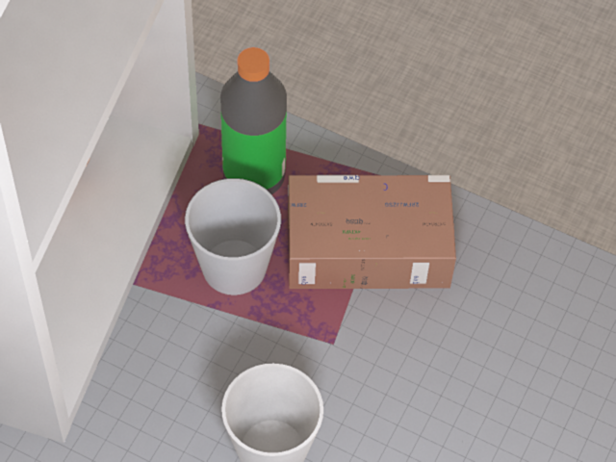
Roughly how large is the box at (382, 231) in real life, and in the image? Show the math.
Physical size ≈ 16.0 cm
Opposite edges: (288, 231), (453, 231)
Size in pixels = 453 - 288 = 165 px
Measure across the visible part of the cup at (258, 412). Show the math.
Physical size ≈ 8.9 cm
Opposite edges: (222, 412), (322, 412)
Size in pixels = 322 - 222 = 100 px
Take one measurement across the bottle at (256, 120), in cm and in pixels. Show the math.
Physical size ≈ 6.2 cm
Opposite edges: (221, 120), (286, 120)
Size in pixels = 286 - 221 = 65 px
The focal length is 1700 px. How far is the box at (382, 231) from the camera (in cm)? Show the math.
Distance = focal length × physical size / size in pixels = 1700 × 16.0 / 165 = 164.8 cm
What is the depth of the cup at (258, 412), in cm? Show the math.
Distance = focal length × physical size / size in pixels = 1700 × 8.9 / 100 = 151.3 cm
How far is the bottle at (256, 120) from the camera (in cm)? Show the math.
Distance = focal length × physical size / size in pixels = 1700 × 6.2 / 65 = 162.2 cm
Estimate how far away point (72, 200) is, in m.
1.705
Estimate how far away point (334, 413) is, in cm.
161.1
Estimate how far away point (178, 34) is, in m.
1.601
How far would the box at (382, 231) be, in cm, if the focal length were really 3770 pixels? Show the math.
Distance = focal length × physical size / size in pixels = 3770 × 16.0 / 165 = 365.6 cm
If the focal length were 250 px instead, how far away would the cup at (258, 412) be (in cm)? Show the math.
Distance = focal length × physical size / size in pixels = 250 × 8.9 / 100 = 22.2 cm
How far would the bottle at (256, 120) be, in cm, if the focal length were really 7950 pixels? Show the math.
Distance = focal length × physical size / size in pixels = 7950 × 6.2 / 65 = 758.3 cm
